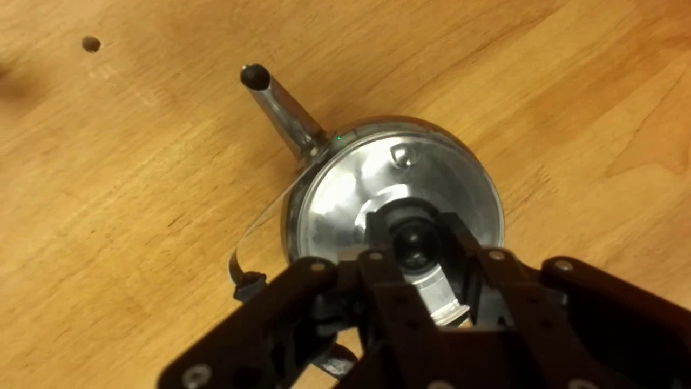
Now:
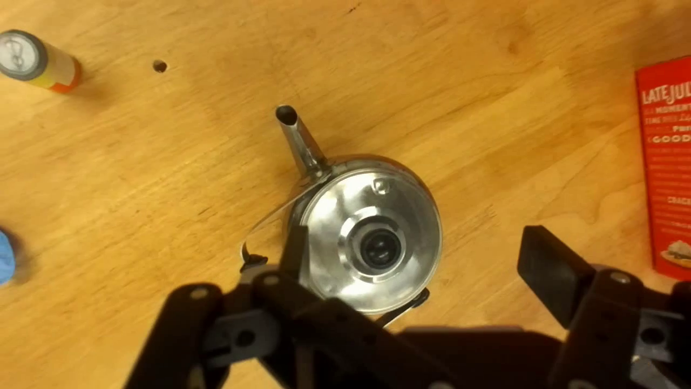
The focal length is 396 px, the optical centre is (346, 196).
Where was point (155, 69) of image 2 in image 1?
[86, 49]
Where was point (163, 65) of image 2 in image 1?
[95, 42]
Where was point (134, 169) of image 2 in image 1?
[80, 180]
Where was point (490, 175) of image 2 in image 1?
[536, 127]
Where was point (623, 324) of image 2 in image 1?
on the gripper
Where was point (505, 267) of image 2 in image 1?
[570, 244]
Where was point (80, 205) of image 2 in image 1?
[22, 232]
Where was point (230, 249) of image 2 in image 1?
[215, 265]
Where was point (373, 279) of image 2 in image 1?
moved
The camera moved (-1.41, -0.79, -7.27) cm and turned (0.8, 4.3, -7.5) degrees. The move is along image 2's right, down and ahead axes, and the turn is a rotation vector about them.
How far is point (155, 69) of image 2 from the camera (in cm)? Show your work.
Same point in image 1: (86, 49)
Lens distortion: small
Corrected for the turn = (86, 49) rotated by (-0.8, -4.3, 7.5) degrees = (66, 12)
Disparity in x = 66 - 155 = -89 px
Pixels from centre = 66 - 346 = -280 px
Depth = (focal length * move right - pixels from centre * move ahead) / disparity = (396 * (-1.41) - (-280) * (-7.27)) / (-89) = (-558.36 - 2035.6) / (-89) = -2593.96 / (-89) = 29.1 cm
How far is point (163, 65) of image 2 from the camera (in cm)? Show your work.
Same point in image 1: (95, 42)
Lens distortion: small
Corrected for the turn = (95, 42) rotated by (-0.8, -4.3, 7.5) degrees = (76, 6)
Disparity in x = 76 - 163 = -87 px
Pixels from centre = 76 - 346 = -270 px
Depth = (focal length * move right - pixels from centre * move ahead) / disparity = (396 * (-1.41) - (-270) * (-7.27)) / (-87) = (-558.36 - 1962.9) / (-87) = -2521.26 / (-87) = 29.0 cm
